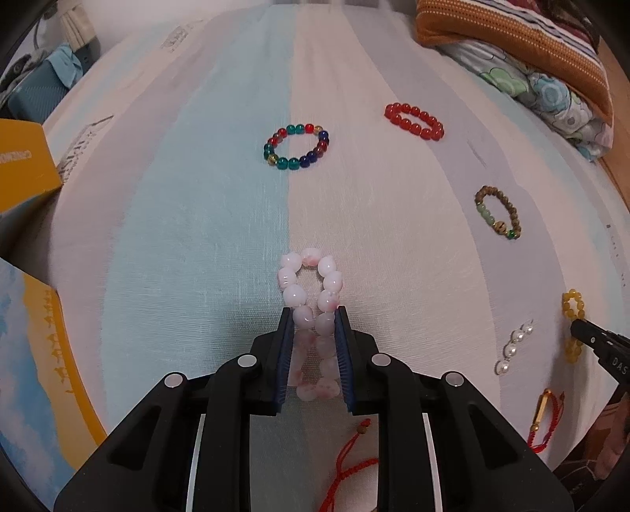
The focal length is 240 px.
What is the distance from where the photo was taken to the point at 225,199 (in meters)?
0.181

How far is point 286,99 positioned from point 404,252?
0.760ft

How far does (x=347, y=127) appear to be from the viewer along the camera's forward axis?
0.753 feet

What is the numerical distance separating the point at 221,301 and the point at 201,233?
0.056 metres

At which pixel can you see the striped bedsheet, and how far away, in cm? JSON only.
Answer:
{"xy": [196, 217], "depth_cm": 17.3}

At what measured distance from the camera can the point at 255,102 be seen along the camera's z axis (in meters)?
0.249

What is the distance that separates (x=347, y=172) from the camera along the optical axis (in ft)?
0.651

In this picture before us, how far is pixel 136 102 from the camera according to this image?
274mm

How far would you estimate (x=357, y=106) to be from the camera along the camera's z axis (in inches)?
9.88

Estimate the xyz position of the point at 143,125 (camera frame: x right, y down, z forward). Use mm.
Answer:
(-237, -187, 237)

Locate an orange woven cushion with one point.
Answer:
(512, 35)

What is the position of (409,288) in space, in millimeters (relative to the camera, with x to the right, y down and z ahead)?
(66, 20, 157)

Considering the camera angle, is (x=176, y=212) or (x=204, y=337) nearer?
(x=204, y=337)

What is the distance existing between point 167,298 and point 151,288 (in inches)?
0.70

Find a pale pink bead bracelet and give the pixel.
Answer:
(293,275)

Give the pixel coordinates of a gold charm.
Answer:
(541,410)

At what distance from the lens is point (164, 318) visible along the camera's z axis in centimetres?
14.0

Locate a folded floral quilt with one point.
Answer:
[551, 91]

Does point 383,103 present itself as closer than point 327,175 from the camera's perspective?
No

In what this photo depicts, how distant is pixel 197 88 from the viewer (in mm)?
273

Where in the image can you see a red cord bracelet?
(342, 473)

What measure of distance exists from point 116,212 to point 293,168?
7.03 inches

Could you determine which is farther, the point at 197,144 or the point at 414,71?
the point at 414,71
